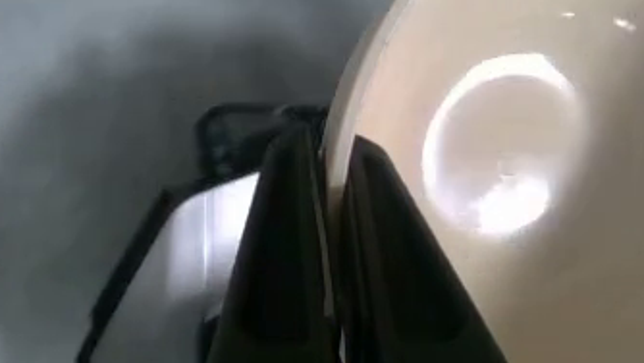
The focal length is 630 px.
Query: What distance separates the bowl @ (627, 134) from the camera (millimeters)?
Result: 188 millimeters
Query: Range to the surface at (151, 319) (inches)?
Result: 18.1 inches
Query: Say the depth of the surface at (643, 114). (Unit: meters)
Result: 0.186 meters
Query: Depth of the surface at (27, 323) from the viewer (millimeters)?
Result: 640 millimeters
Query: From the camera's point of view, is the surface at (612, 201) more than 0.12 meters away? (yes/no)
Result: yes
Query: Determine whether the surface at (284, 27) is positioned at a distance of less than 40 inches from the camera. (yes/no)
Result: yes
